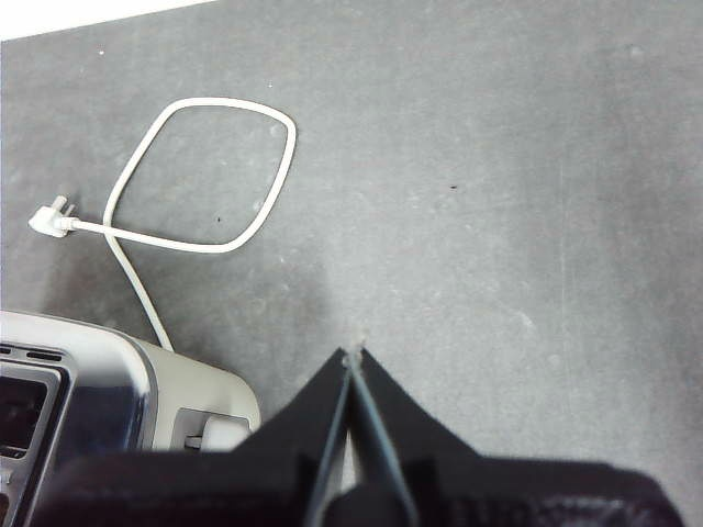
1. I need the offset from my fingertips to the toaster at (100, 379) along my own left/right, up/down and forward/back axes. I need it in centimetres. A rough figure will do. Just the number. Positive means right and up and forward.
-13, -7, 9
